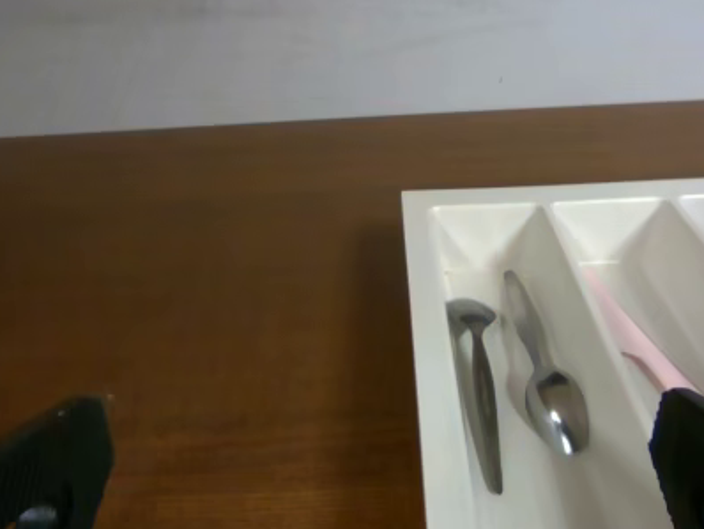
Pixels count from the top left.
How far away is the spoon at (554, 397) from the hand's fingertips? In inches, please. Digits only. 8.5
